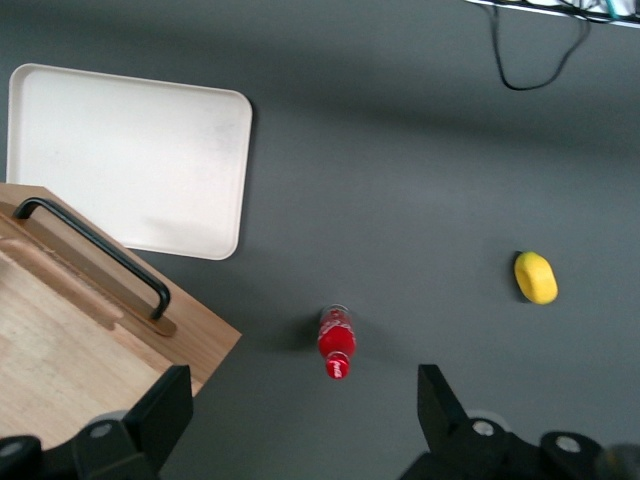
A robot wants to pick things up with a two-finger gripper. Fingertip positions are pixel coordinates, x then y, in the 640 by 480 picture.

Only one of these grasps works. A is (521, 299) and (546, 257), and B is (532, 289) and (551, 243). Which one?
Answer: A

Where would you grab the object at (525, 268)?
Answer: [[508, 282], [556, 272]]

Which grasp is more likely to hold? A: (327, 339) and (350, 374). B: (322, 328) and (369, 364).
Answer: A

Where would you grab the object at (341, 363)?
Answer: [[317, 359], [355, 357]]

